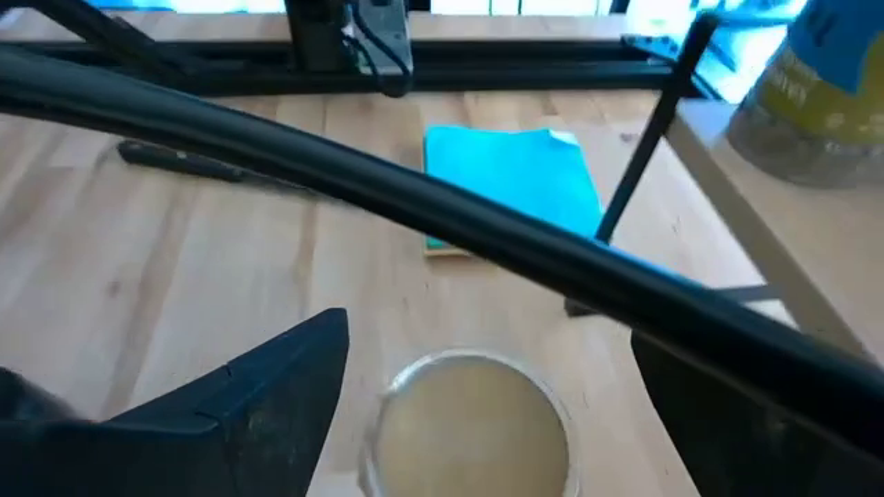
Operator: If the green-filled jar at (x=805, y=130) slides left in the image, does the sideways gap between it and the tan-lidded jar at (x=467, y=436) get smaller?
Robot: yes
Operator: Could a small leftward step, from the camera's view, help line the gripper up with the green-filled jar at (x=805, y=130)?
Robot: no
